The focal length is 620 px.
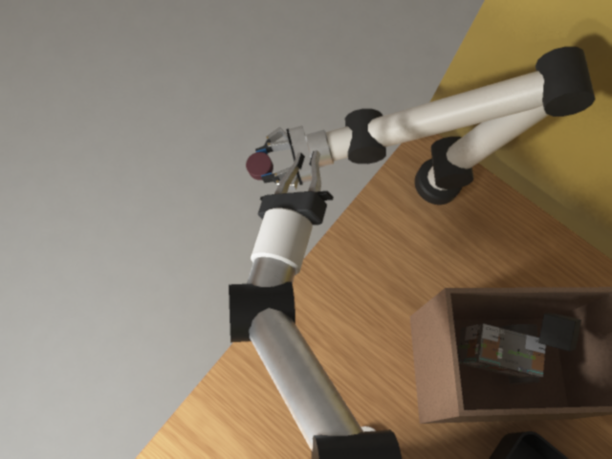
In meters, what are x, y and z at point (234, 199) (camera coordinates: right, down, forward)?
(-0.261, -0.110, 2.280)

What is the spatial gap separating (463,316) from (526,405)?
20.2 centimetres

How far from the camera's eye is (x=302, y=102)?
2449mm

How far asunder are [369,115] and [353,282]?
1.070 feet

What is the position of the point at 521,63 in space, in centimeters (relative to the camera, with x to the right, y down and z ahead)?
(39.2, -30.1, 113.2)

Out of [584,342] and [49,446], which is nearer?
[584,342]

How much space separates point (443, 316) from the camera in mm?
1020

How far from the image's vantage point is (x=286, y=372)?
75.9cm

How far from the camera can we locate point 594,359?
110.0cm

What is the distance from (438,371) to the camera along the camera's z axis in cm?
104.3

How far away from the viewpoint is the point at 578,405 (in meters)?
1.15

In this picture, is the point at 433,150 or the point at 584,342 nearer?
the point at 584,342

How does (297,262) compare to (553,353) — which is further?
(553,353)

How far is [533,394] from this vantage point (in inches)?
46.75

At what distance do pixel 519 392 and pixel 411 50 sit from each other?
69.14 inches

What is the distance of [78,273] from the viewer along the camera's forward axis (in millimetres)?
2127

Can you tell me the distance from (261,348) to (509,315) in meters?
0.59
